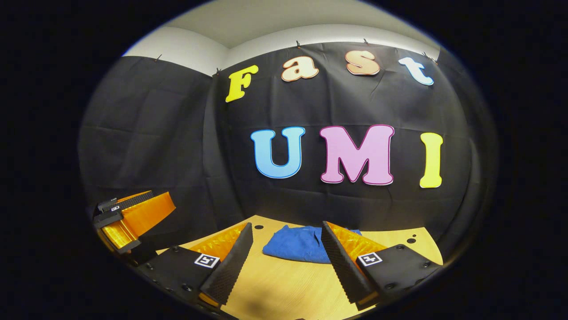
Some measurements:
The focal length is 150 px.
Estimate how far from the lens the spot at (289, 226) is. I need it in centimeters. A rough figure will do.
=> 80 cm
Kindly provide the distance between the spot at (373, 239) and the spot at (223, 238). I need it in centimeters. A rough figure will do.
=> 76 cm
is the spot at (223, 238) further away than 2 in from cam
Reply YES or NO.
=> YES
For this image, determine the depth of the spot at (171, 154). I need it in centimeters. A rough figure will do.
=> 77 cm
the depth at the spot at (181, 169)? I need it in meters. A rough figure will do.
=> 0.81 m
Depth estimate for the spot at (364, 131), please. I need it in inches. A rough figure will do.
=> 24 in
